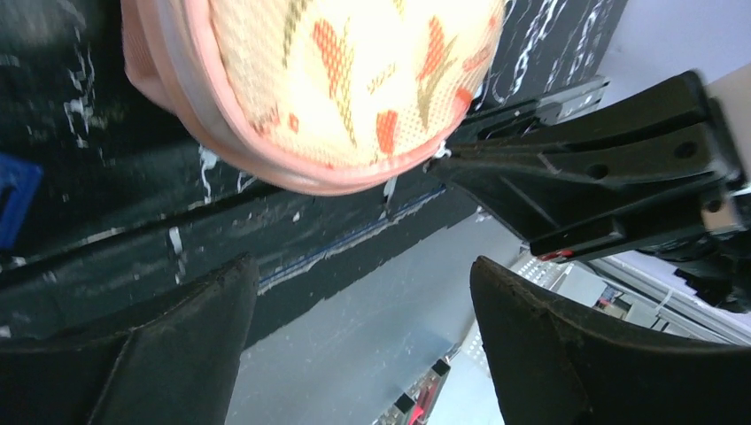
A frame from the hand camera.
(1) From fingertips to the bag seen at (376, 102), what's the distance in centimetres? No need to be exact.
Solution: 7 centimetres
(2) Does the end effector have to travel left to line up with the blue latch? (yes/no)
Solution: yes
